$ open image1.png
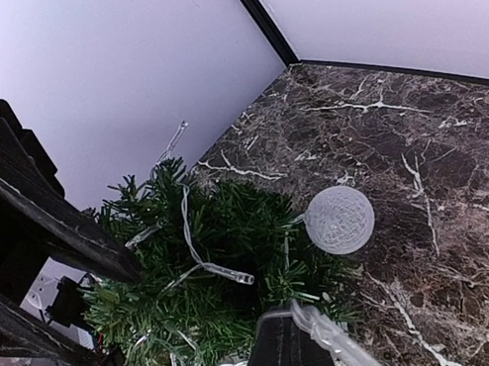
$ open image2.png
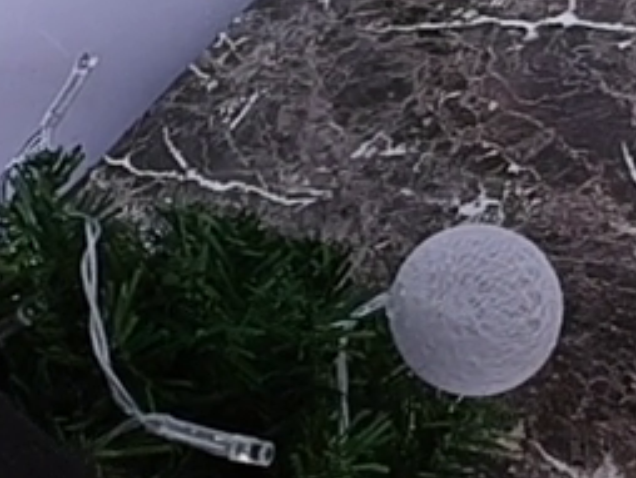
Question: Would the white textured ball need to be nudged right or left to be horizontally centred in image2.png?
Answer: left

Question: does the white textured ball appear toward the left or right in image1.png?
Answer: right

